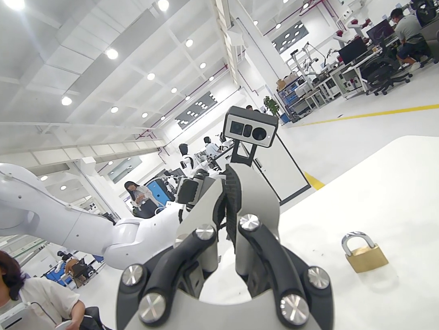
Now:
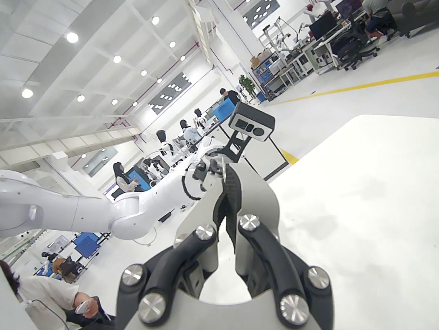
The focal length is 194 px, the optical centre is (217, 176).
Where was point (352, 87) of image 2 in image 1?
[384, 113]
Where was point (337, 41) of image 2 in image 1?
[367, 66]
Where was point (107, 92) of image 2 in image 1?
[139, 105]
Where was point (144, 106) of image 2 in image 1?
[171, 121]
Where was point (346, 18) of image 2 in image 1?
[377, 44]
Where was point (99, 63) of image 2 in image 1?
[134, 79]
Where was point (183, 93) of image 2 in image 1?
[209, 110]
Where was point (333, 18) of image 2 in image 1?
[363, 44]
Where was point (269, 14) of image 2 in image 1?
[297, 40]
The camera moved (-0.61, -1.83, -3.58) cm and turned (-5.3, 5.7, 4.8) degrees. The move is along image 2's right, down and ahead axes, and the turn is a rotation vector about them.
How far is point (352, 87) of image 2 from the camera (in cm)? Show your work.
Match in image 1: (384, 113)
Lens distortion: too large to triangulate
Depth by eye: about 272.7 cm
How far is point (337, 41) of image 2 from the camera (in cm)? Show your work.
Match in image 1: (367, 66)
Lens distortion: too large to triangulate
Depth by eye: about 352.7 cm
